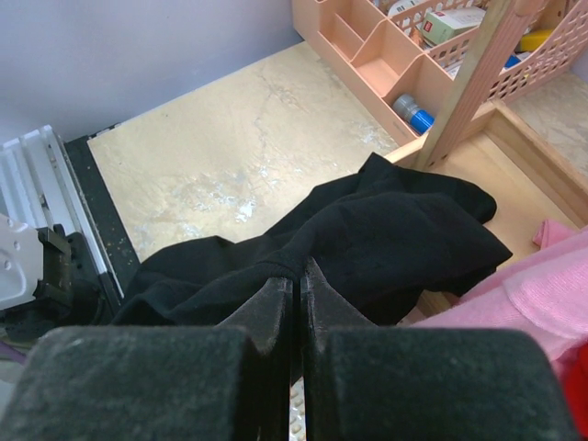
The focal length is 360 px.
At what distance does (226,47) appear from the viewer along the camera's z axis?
587 mm

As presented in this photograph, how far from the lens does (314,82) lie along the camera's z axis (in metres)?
0.568

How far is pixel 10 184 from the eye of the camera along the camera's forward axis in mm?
497

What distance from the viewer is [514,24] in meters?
0.287

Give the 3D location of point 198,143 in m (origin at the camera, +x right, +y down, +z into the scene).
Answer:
(-0.148, -0.119, 0.526)

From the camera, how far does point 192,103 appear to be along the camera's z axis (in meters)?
0.559

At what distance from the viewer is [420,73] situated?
0.480 metres

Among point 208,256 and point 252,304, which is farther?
point 208,256

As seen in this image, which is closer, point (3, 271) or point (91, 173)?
point (3, 271)

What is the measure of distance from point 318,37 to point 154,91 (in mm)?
275

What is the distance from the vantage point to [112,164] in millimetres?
516

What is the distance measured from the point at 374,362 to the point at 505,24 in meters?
0.339

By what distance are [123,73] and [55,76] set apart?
0.087 m

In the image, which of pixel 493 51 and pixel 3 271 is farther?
pixel 493 51

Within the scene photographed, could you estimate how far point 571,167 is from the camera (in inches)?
17.19

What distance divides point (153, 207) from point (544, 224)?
0.503m

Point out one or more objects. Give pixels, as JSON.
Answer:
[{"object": "black t-shirt", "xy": [386, 231]}]

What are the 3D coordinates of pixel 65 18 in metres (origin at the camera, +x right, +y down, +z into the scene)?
(-0.289, -0.255, 0.439)
